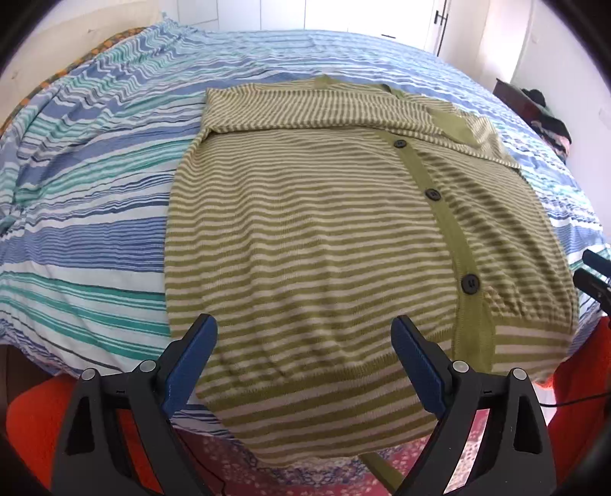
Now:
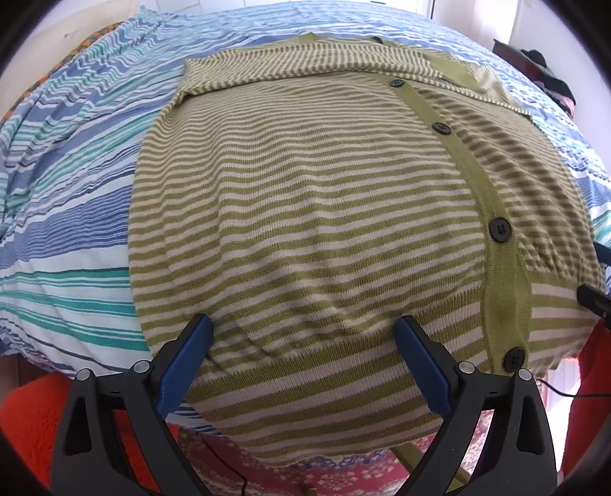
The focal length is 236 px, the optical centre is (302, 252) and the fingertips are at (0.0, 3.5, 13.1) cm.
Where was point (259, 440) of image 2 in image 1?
[266, 443]
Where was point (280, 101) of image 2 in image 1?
[299, 156]
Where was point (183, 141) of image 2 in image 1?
[213, 184]
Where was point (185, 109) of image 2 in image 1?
[211, 148]
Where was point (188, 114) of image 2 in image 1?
[215, 155]
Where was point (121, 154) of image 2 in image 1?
[147, 181]
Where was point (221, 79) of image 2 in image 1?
[243, 120]
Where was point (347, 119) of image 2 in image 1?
[355, 183]
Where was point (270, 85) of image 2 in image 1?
[289, 135]
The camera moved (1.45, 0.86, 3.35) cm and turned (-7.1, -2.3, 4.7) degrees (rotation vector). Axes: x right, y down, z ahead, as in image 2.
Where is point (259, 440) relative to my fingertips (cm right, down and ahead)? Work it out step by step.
Match in image 1: (266, 443)
Lens distortion: too large to triangulate
Estimated depth ≈ 9.4 cm
Right of the camera ≈ -2.3 cm
Down from the camera ≈ 10.0 cm
Offset = (right, down, depth) - fingertips = (-2.3, 10.0, 9.4) - (0.0, 3.5, 13.1) = (-2.3, 6.5, -3.7) cm
Between the fingers? no
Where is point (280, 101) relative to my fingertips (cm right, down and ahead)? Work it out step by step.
Match in image 1: (299, 156)
Lens distortion: too large to triangulate
Estimated depth ≈ 16.7 cm
Right of the camera ≈ -1.8 cm
Down from the camera ≈ -12.5 cm
Offset = (right, down, depth) - fingertips = (-1.8, -12.5, 16.7) - (0.0, 3.5, 13.1) = (-1.8, -16.0, 3.6) cm
Between the fingers? no
